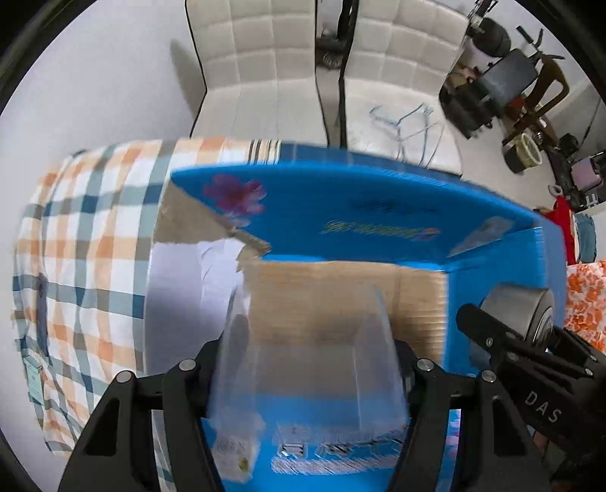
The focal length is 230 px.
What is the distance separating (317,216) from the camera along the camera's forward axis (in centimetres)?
17.7

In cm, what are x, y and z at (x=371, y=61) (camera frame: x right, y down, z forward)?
(22.9, -66.9, 56.5)

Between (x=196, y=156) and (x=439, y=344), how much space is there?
0.377 meters

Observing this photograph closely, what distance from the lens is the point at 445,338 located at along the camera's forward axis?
22.7 centimetres

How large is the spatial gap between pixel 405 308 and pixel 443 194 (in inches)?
5.39

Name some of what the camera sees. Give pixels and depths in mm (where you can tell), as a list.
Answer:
- open blue cardboard box (378, 226): 186 mm
- clear plastic box (306, 352)
- checked cloth (83, 242)

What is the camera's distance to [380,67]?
58.1 centimetres

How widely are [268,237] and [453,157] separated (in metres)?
0.723

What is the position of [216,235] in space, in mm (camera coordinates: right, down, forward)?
(-75, -18, 187)

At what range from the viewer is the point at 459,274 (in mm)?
223

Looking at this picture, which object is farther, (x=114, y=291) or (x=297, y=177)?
(x=114, y=291)

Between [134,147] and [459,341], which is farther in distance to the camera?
[134,147]

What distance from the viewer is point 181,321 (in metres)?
0.153

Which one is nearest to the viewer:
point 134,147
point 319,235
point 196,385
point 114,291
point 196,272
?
point 196,385

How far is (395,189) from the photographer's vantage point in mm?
148

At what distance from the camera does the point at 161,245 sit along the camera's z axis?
0.134 m

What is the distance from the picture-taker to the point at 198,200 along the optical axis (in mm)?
158

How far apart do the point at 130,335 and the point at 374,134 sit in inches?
28.86
